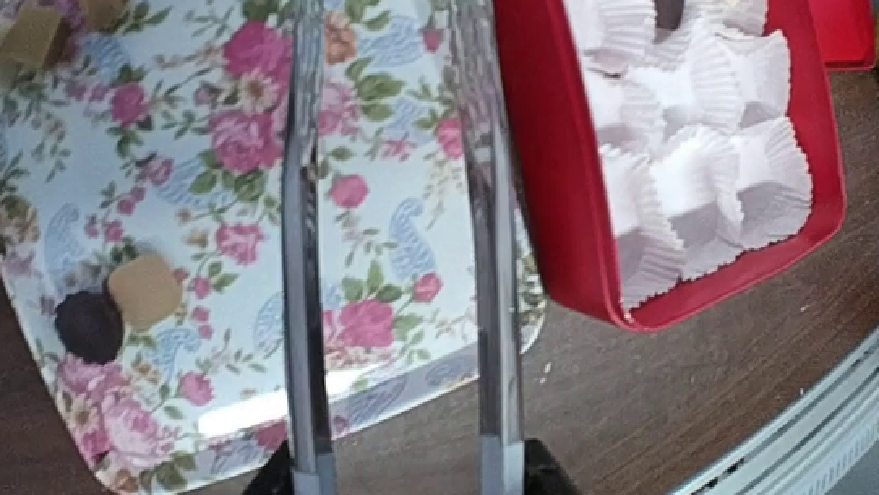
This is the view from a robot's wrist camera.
Operator: How far forward is the tan chocolate seen at 143,288, measured from the fingertips along where the gripper points? Roughly is fine.
Robot: Around 10cm
Operator: How far forward is the dark round chocolate seen at 90,325, measured from the fingertips along where the gripper points? Roughly is fine.
Robot: Around 8cm
Operator: How far forward is the floral tray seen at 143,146, measured from the fingertips along where the gripper points? Roughly is fine.
Robot: Around 13cm
Operator: The floral tray — left of the gripper or not?
Robot: Yes
